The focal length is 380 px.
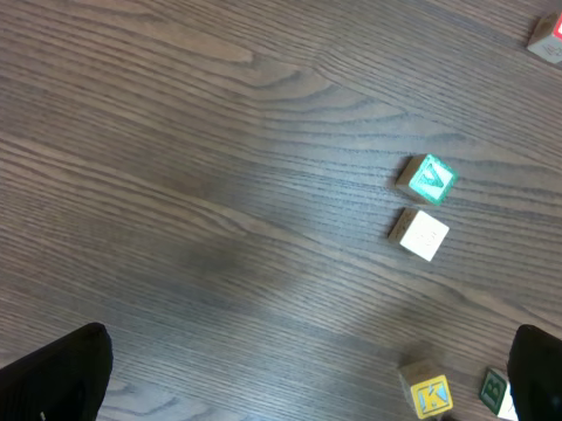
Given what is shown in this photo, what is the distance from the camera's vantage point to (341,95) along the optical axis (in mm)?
304

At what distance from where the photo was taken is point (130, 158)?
30.2 cm

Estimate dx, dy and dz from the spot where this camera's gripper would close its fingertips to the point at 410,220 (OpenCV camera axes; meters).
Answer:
(0.094, -0.026, 0.191)

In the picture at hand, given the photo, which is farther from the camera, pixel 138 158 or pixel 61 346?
pixel 138 158

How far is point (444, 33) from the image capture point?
0.994 ft

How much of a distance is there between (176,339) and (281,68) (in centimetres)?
23.3

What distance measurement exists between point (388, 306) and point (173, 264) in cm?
18.0

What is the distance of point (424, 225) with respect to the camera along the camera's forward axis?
0.282 meters

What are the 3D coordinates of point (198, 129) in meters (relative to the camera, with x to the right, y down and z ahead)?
(-0.064, -0.064, 0.302)

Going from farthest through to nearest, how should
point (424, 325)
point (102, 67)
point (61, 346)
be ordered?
point (424, 325)
point (102, 67)
point (61, 346)

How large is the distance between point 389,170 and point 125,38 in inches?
9.04

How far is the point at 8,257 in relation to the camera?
11.94 inches

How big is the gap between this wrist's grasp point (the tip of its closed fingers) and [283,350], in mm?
235

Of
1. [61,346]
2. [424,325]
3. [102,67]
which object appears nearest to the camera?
[61,346]

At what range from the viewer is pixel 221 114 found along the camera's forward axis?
0.990 ft

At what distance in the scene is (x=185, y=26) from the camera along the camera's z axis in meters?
0.297

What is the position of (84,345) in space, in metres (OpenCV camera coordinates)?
(-0.042, 0.029, 0.084)

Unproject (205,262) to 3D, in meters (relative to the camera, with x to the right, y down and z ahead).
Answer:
(-0.060, 0.042, 0.309)

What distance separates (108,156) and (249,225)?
121 millimetres

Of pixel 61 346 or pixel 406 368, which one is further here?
pixel 406 368

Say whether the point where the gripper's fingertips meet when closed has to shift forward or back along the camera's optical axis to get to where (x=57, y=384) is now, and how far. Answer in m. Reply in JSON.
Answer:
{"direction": "back", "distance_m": 0.019}

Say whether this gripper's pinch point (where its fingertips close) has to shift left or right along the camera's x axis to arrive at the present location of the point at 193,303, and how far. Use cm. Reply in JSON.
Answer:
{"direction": "left", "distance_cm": 7.5}

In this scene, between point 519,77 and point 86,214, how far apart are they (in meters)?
0.371

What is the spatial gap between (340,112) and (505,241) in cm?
18.1

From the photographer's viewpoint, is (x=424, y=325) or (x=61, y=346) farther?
(x=424, y=325)

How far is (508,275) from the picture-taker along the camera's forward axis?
318mm

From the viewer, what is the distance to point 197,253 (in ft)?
1.010
